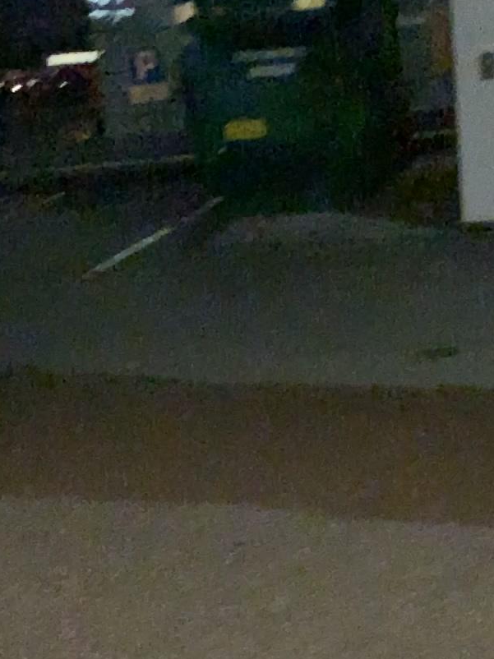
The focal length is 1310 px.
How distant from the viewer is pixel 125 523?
15.8 feet

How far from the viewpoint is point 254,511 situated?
4809mm

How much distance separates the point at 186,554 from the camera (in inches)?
172

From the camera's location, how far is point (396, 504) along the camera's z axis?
471cm
